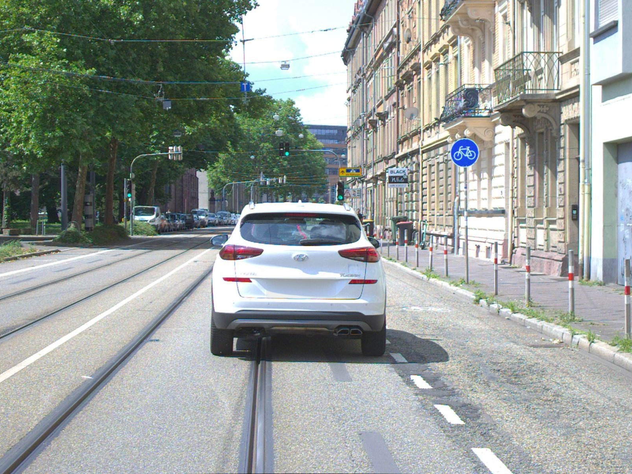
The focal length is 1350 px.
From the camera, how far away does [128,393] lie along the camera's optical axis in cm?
1143

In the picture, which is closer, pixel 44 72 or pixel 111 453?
pixel 111 453

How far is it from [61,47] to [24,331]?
38995 millimetres

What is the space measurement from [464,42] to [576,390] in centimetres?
3668

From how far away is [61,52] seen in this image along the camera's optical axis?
55.3m

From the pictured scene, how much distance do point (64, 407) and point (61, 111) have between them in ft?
147

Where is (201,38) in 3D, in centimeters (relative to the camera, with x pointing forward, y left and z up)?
(6188, 523, 900)

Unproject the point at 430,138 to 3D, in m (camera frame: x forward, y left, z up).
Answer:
(59.84, -5.07, 4.31)

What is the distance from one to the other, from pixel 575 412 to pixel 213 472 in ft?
12.4

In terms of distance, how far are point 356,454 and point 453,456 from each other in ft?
2.03

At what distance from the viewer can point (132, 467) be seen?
26.4 ft

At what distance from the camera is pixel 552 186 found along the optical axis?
33565mm

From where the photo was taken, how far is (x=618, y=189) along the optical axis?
2678cm

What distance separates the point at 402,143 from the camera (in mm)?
73650

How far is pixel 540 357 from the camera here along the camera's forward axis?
14.9m

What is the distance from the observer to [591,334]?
650 inches

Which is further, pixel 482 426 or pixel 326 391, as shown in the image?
pixel 326 391

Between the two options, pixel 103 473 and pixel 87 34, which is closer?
pixel 103 473

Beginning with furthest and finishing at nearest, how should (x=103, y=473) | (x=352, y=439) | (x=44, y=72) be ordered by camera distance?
(x=44, y=72)
(x=352, y=439)
(x=103, y=473)

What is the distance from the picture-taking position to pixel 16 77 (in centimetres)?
6102

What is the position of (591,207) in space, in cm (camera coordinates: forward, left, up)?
(3017, -612, 64)

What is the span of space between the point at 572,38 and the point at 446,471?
929 inches

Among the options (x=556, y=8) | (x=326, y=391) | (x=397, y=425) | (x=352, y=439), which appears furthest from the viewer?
(x=556, y=8)
